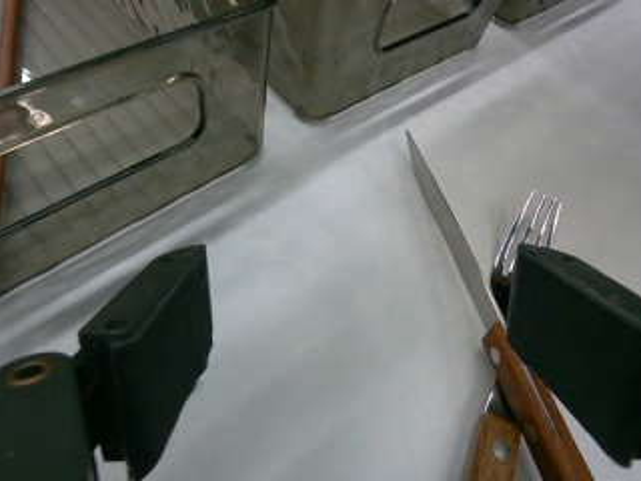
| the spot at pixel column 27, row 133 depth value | 0.114 metres |
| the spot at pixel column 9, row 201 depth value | 0.170 metres |
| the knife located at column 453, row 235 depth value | 0.193 metres |
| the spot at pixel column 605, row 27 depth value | 0.328 metres |
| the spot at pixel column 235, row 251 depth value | 0.177 metres |
